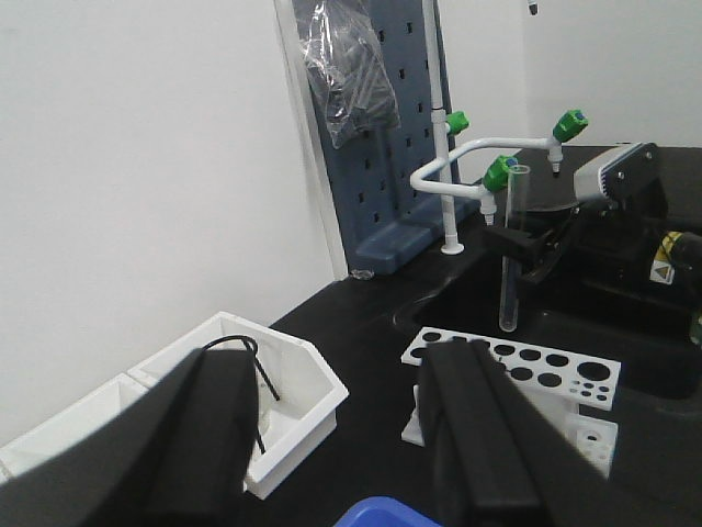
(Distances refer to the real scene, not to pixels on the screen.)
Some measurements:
1. how far apart the spot at <402, 230> and the spot at <83, 265>
Use a full sentence.
The spot at <402, 230> and the spot at <83, 265> are 613mm apart.
2. The spot at <402, 230>: less than 2000mm from camera?
Yep.
3. How far off is the spot at <171, 224> from whoever took this picture? Use a full sentence.
In camera coordinates, the spot at <171, 224> has a depth of 787mm.
4. The spot at <416, 411> and the spot at <604, 446>: which one is nearer to the camera? Use a full sentence.
Of the spot at <416, 411> and the spot at <604, 446>, the shallower in depth is the spot at <604, 446>.
5. I need to know: is the spot at <422, 345> over 1100mm from the camera?
Nope.
6. distance from camera to the spot at <217, 104>? Use a full sentence.
Relative to the camera, the spot at <217, 104> sits at a depth of 818mm.
7. I'd like the distance from the camera to the spot at <83, 265>. Use a full sentence.
The spot at <83, 265> appears at a camera distance of 700mm.
